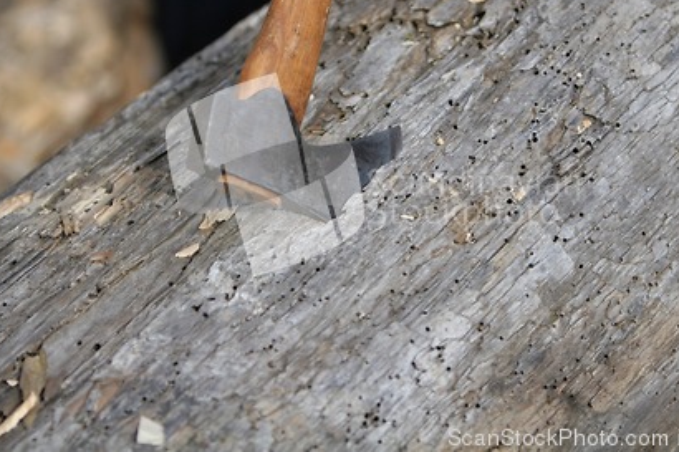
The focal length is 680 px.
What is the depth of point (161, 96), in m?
0.539
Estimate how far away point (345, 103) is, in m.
0.478
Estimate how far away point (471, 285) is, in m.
0.407
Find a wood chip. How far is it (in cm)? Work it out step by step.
Pixel: (33, 383)
Edges: (28, 427), (40, 348)
Size in the image = sqrt((40 - 28)^2 + (427 - 348)^2) = 80 px
True size: about 4.5 cm
Distance = focal length * true size / size in the image = 680 * 4.5 / 80 = 38.2 cm
